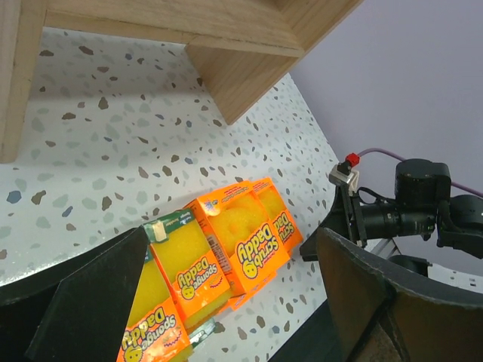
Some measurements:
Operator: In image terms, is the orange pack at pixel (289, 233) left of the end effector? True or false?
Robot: false
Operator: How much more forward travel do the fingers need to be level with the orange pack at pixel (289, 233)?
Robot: 199 mm
